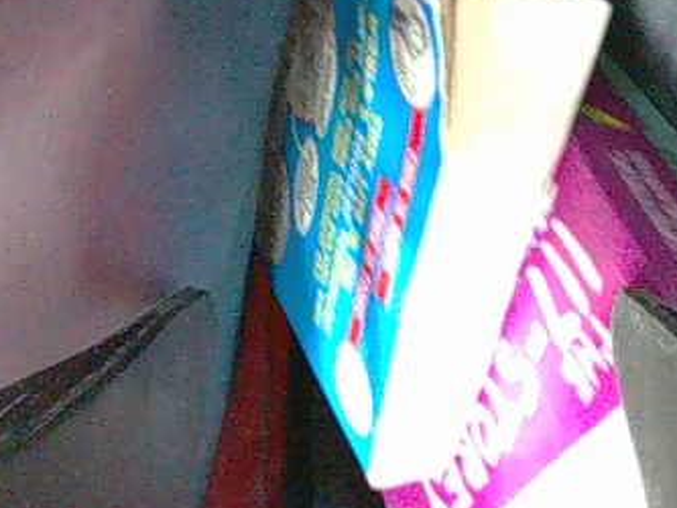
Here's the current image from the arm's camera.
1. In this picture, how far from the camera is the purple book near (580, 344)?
Its depth is about 16.3 cm.
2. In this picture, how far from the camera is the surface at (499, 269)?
Its depth is about 17.6 cm.
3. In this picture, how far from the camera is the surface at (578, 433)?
Its depth is about 16.8 cm.
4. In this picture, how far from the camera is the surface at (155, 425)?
Its depth is about 12.2 cm.
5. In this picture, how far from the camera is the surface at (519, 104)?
Its depth is about 15.0 cm.
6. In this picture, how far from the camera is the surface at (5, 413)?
Its depth is about 10.0 cm.
